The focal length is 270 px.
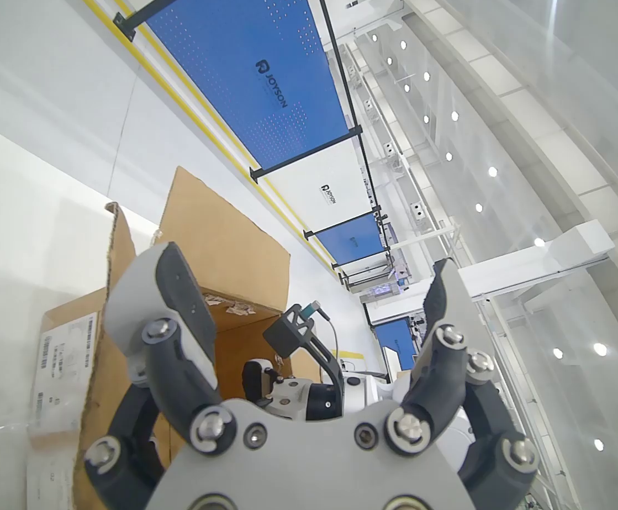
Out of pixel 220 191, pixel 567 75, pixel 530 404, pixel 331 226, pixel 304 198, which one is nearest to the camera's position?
pixel 220 191

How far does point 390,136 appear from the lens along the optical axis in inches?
290.35

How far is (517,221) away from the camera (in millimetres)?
5849

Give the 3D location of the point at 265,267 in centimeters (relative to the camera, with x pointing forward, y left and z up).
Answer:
(45.1, 7.3, -2.1)

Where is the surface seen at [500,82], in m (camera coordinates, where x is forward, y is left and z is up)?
(5.517, -4.274, 3.868)

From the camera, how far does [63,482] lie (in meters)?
0.217

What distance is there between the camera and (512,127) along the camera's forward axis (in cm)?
551.5

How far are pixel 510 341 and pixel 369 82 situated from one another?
8004 millimetres

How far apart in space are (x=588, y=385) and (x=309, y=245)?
259.39 inches

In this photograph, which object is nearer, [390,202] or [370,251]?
[370,251]

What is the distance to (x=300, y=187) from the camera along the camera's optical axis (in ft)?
9.571

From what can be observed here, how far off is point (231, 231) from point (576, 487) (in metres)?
8.953

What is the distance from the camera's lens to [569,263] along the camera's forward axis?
4750 mm

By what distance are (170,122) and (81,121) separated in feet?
2.185

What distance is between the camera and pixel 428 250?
7.193 meters

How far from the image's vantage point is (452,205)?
277.75 inches

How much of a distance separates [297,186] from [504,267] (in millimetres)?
4960

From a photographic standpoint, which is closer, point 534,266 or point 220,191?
point 220,191

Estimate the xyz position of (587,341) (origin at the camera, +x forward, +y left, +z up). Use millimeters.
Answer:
(4981, -5731, -1802)

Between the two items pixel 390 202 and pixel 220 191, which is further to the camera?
pixel 390 202

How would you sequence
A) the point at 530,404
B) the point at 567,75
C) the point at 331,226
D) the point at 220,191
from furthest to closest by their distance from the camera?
the point at 530,404 > the point at 567,75 > the point at 331,226 > the point at 220,191

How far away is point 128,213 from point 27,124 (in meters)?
0.892

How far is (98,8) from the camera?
1.291 metres
